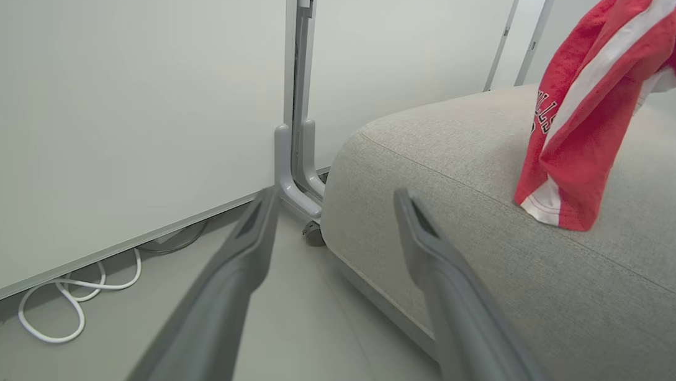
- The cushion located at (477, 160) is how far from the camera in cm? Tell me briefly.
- About 37.2 centimetres from the camera.
